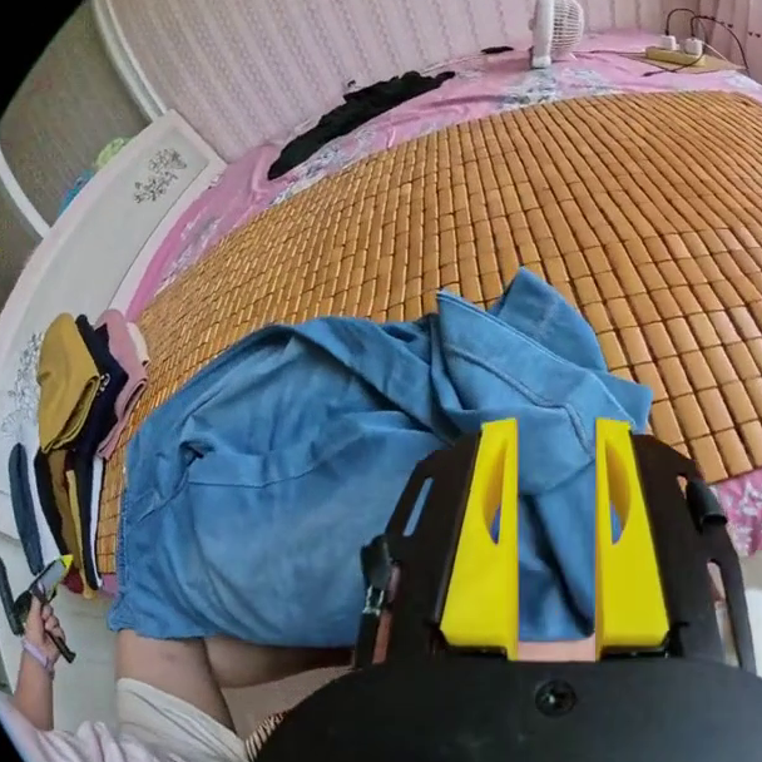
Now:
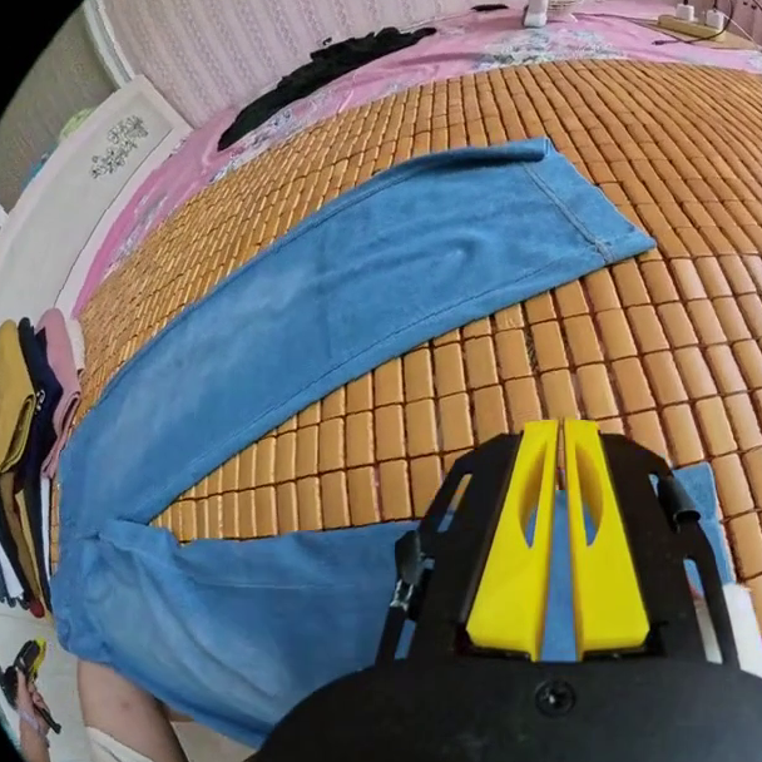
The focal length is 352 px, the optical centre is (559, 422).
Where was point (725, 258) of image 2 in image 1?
[702, 234]
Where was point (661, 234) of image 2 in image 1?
[656, 222]
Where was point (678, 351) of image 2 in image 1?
[673, 291]
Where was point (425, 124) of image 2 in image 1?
[470, 155]
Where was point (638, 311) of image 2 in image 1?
[644, 269]
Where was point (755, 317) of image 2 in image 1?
[726, 268]
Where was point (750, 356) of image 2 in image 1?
[724, 292]
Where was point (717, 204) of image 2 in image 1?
[696, 200]
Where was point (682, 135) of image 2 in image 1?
[669, 153]
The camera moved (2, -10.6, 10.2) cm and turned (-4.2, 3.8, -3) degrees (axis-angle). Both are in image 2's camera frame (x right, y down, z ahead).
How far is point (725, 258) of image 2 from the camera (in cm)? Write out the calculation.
Same point in image 1: (702, 234)
Lens distortion: too large to triangulate
Estimated depth ≈ 26.1 cm
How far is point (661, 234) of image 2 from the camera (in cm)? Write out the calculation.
Same point in image 1: (656, 222)
Lens distortion: too large to triangulate
Estimated depth ≈ 27.0 cm
